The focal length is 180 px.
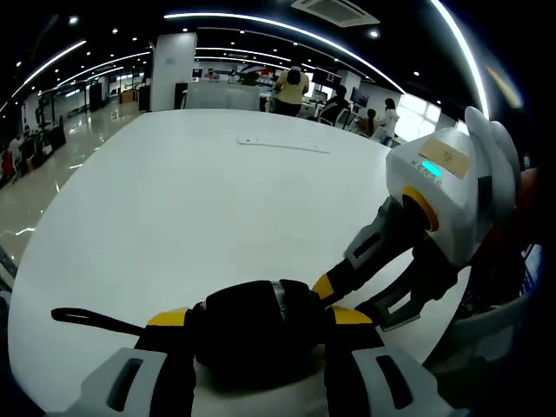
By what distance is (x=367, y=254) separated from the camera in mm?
140

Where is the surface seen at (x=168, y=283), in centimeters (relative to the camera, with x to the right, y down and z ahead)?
(-10.3, 6.4, 15.7)

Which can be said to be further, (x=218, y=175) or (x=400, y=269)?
(x=218, y=175)

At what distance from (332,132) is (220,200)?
30.07 inches

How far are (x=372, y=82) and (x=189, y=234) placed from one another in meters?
7.87

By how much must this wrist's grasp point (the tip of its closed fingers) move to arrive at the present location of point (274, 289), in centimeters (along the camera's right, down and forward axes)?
(-0.1, -2.2, -2.5)

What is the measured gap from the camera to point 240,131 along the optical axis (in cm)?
52.3

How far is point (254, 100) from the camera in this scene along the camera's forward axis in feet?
3.15

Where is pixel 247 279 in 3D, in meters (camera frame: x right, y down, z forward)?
(-0.024, 0.060, 0.181)

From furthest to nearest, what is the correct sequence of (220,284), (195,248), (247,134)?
(247,134), (195,248), (220,284)

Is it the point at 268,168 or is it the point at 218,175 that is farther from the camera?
the point at 268,168

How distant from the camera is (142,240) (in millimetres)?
184

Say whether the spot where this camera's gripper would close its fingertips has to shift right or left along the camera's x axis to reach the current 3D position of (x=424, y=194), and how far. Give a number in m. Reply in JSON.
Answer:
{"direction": "right", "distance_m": 0.079}

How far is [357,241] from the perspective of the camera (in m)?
0.16

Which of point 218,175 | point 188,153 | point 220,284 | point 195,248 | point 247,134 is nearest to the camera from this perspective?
point 220,284

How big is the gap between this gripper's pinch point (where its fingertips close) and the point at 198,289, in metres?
0.09

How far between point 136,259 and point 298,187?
0.28 metres

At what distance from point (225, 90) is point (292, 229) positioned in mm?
1080

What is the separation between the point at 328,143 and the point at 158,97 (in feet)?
16.05

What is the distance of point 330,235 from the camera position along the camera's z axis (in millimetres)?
252

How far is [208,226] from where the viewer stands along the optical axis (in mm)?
223

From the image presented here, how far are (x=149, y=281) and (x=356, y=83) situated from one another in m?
7.63

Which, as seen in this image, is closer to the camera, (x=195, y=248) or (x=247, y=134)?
(x=195, y=248)

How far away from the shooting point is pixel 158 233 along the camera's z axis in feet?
0.65

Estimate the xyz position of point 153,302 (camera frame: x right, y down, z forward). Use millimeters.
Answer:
(-112, 79, 138)

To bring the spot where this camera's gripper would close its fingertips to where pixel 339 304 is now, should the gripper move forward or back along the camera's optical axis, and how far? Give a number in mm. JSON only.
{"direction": "forward", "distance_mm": 59}

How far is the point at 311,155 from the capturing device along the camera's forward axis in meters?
0.48
